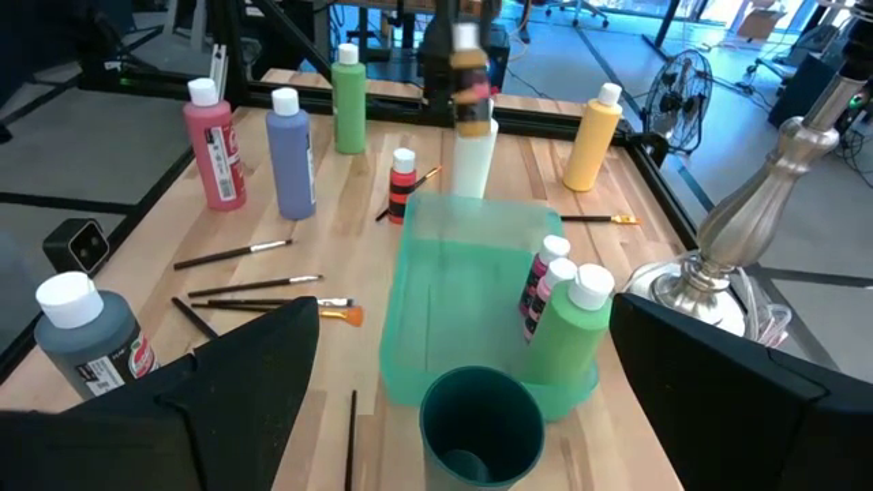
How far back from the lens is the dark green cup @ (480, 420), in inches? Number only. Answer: 13.5
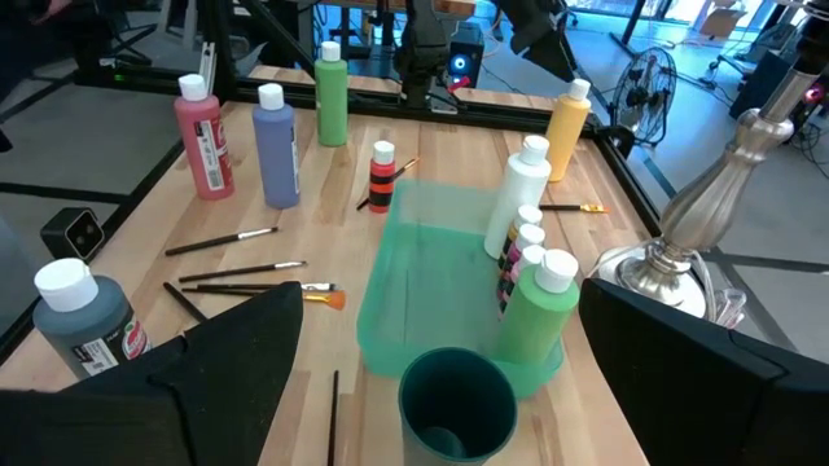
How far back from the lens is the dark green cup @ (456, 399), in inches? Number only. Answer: 13.6
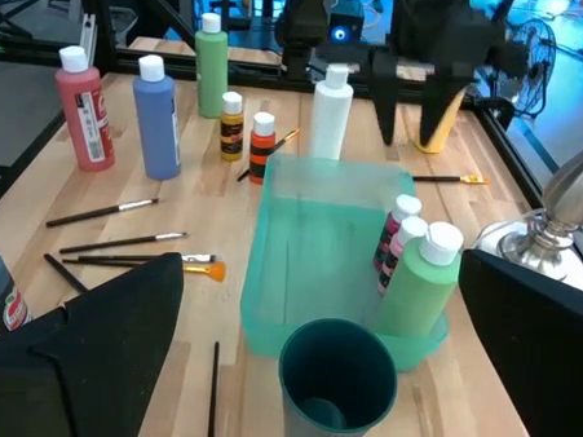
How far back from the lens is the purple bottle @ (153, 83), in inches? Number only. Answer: 19.4
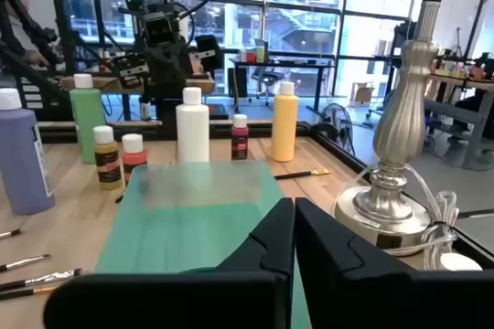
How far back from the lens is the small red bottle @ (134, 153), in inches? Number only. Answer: 16.5
